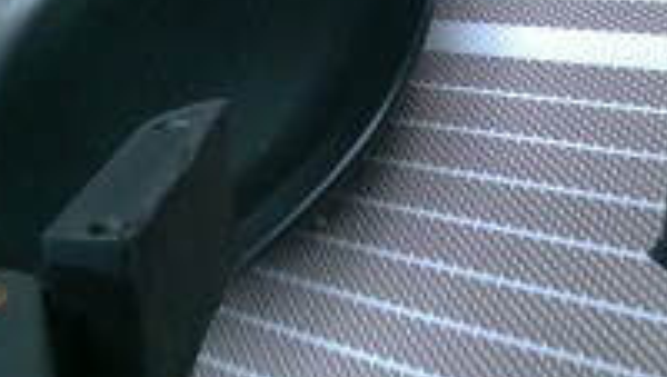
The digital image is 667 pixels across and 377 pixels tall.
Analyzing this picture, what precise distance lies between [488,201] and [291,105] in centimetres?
6.6

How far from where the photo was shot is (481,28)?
0.208m

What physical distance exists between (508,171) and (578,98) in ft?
0.089

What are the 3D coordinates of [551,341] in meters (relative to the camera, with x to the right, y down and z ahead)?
(0.048, 0.033, 0.160)

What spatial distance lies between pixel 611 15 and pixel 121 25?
174mm

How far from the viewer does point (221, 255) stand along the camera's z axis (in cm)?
9.6

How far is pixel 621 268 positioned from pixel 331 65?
0.328 ft

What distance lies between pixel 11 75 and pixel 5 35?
20 millimetres

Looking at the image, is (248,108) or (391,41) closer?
(391,41)

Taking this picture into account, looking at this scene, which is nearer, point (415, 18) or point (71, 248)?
point (71, 248)

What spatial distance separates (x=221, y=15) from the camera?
0.814ft

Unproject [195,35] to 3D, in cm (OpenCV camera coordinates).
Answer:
(-4.7, -5.3, 24.9)

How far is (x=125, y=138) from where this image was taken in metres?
0.241

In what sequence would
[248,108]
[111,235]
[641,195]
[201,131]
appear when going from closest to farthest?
1. [111,235]
2. [201,131]
3. [641,195]
4. [248,108]

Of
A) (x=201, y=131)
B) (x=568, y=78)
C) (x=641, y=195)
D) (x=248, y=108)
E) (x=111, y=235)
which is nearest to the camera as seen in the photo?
(x=111, y=235)

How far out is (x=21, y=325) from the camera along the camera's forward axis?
0.068 metres

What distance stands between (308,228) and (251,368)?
0.038m

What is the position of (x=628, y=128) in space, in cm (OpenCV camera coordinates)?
(7.4, -1.5, 17.5)

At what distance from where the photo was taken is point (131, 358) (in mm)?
75

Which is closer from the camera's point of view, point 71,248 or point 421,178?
point 71,248

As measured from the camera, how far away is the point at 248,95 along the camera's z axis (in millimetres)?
224

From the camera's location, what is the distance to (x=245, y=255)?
17.1 centimetres

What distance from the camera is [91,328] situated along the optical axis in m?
0.074
